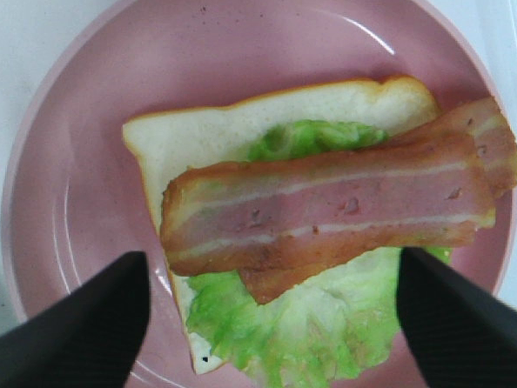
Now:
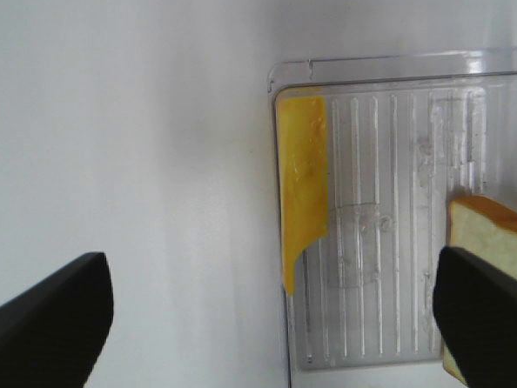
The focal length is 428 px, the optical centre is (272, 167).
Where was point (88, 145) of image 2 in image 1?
out of view
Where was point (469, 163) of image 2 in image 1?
out of view
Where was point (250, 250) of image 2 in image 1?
out of view
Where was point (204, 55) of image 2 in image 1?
out of view
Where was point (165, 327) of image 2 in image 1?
out of view
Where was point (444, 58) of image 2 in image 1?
out of view
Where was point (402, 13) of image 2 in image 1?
out of view
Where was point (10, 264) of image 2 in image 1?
out of view
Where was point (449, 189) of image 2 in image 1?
out of view
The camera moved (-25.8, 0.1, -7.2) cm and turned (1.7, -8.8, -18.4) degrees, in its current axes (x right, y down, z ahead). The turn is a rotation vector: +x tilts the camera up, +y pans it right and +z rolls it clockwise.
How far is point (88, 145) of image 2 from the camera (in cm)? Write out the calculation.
In image 1: out of view, so can't triangulate
Depth ≈ 24.7 cm
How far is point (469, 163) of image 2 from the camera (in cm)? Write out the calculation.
In image 1: out of view, so can't triangulate
Depth ≈ 25.8 cm
